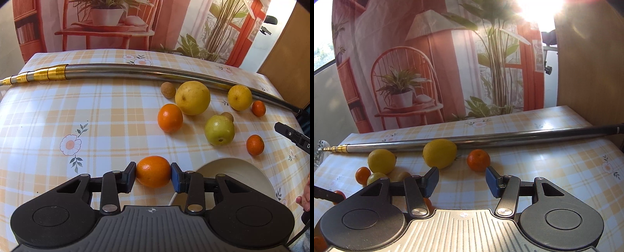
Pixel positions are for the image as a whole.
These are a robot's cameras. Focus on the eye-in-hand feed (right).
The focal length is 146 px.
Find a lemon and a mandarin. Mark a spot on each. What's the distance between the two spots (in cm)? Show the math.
Lemon: at (439, 154), depth: about 24.1 cm
Mandarin: at (478, 159), depth: about 23.2 cm
Gap across the image: about 6.6 cm
Depth gap = 24.1 - 23.2 = 0.9 cm
Distance = sqrt(gap across the image^2 + depth gap^2) = sqrt(6.6^2 + 0.9^2) = 6.7 cm
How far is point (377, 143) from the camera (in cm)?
33.9
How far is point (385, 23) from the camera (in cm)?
48.5
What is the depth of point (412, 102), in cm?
72.2
